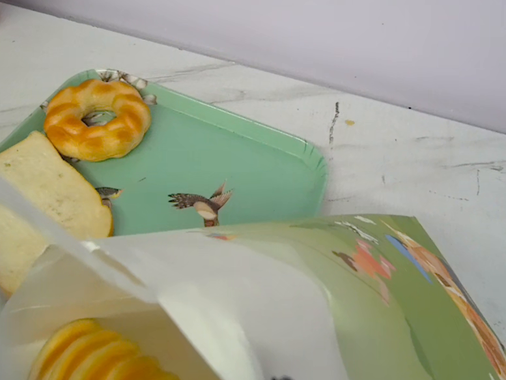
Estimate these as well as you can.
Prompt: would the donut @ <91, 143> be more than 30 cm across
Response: No

